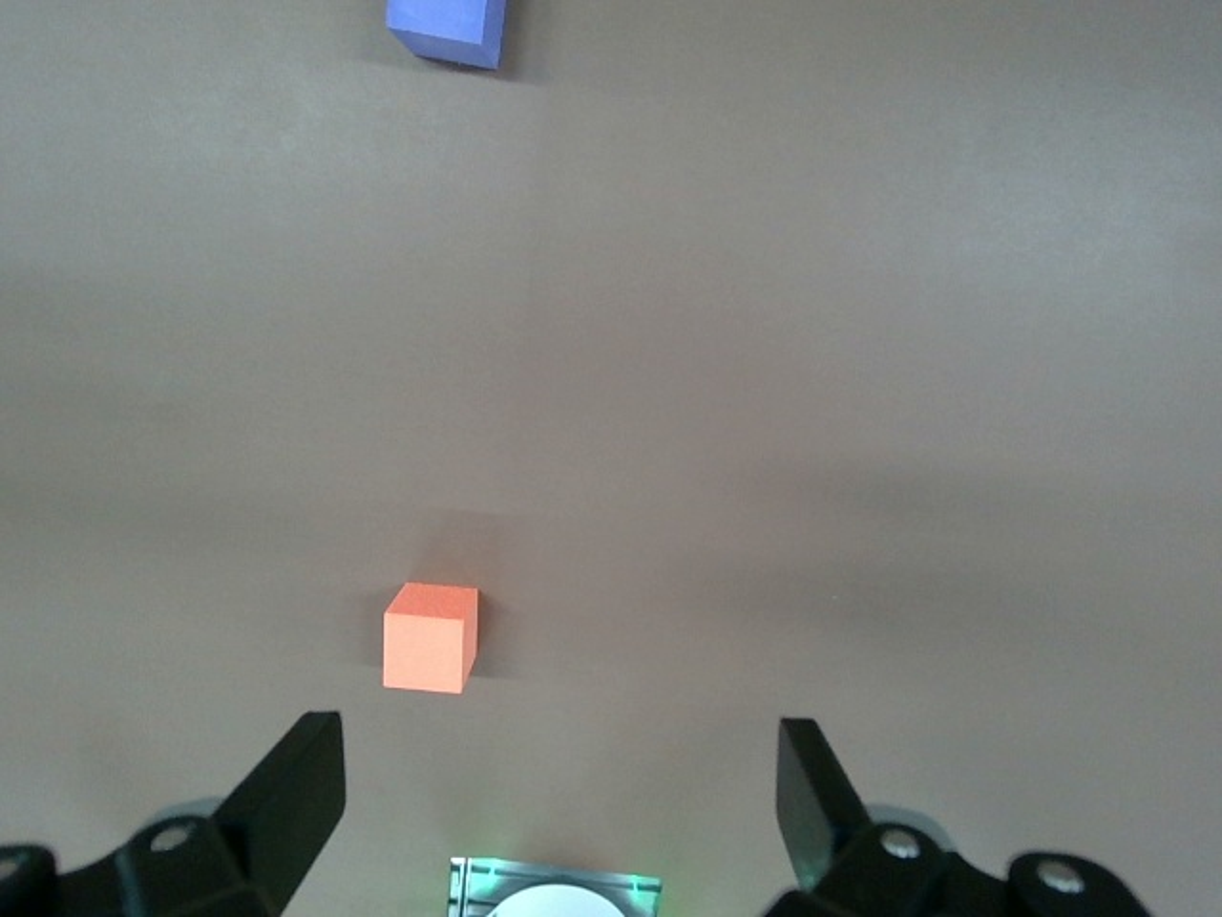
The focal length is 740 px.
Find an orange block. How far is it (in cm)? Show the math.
Pixel: (430, 621)
Edges: (427, 689), (432, 584)
Span in the image = sqrt((432 - 427)**2 + (689 - 584)**2) = 105 px
Real span ~ 8.2 cm
Distance = focal length * real span / span in the image = 740 * 8.2 / 105 = 57.8 cm
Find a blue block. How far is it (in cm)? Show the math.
Pixel: (443, 29)
Edges: (396, 34), (501, 34)
Span in the image = 501 - 396 = 105 px
Real span ~ 6.5 cm
Distance = focal length * real span / span in the image = 740 * 6.5 / 105 = 45.8 cm
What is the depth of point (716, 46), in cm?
50.5
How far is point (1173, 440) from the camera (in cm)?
57.3
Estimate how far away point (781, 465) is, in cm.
57.9
